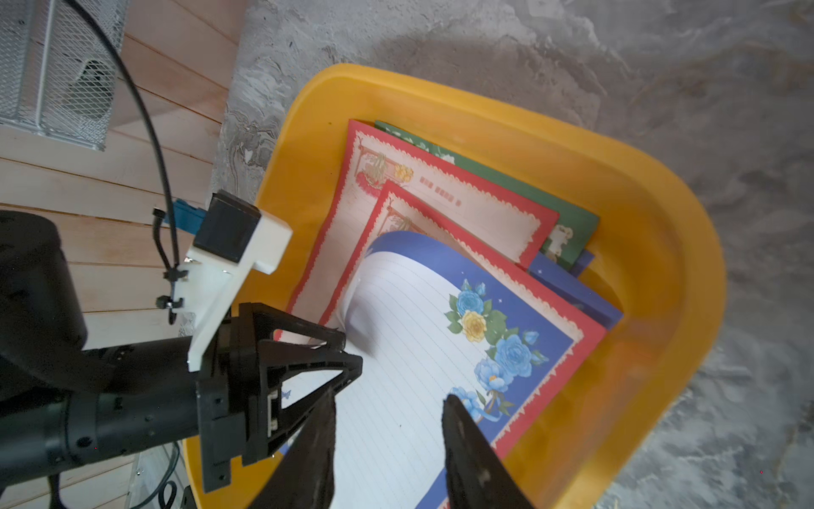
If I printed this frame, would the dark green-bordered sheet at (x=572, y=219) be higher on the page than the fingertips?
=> Yes.
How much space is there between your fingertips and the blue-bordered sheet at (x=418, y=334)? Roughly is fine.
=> roughly 115 millimetres
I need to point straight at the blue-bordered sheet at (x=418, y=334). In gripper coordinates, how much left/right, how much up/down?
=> You'd move 18 millimetres right and 57 millimetres down.
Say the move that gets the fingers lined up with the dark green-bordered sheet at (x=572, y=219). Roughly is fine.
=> Move 100 millimetres right and 31 millimetres up.
